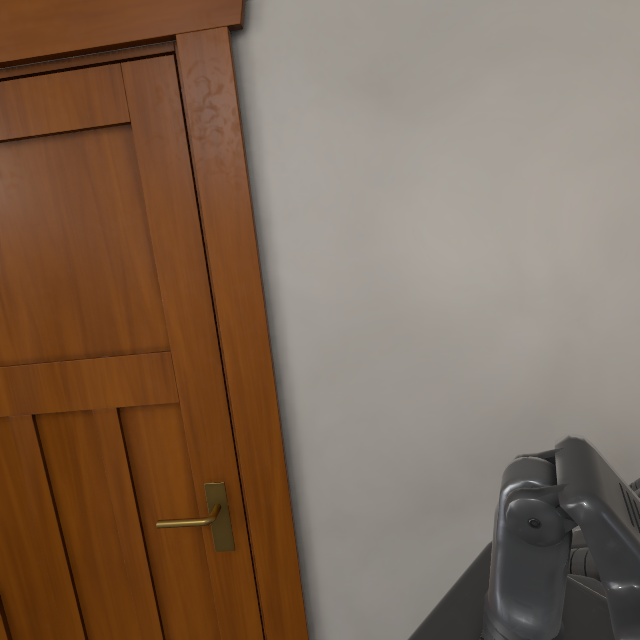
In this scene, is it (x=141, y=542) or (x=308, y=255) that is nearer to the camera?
(x=308, y=255)

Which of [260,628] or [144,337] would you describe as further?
[260,628]

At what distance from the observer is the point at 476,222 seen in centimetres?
76.4

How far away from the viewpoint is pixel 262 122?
0.758 m

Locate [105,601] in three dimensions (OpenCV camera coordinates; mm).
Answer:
(-551, 723, 986)

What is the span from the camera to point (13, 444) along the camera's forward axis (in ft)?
3.041

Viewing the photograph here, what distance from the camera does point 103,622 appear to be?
39.25 inches

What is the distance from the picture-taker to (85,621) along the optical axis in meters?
1.000

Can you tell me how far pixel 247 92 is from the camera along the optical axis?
0.751 metres

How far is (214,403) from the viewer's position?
33.99 inches

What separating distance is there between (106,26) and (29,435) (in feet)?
2.942

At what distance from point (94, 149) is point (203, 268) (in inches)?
13.07

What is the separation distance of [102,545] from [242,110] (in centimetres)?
107.1

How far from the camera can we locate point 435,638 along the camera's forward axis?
0.393 metres

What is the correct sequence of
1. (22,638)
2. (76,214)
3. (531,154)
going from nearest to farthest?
(531,154)
(76,214)
(22,638)

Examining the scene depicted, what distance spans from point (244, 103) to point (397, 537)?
0.995 meters

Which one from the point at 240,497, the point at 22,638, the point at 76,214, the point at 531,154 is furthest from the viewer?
the point at 22,638

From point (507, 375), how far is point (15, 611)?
1.376m

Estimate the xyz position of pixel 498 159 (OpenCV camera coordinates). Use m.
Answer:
(0.345, -0.310, 0.742)

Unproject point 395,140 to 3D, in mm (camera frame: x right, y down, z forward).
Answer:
(147, -350, 748)

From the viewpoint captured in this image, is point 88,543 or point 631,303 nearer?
point 631,303

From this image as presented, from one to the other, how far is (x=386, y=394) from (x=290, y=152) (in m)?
0.540

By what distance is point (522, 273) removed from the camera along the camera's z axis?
77.4 cm
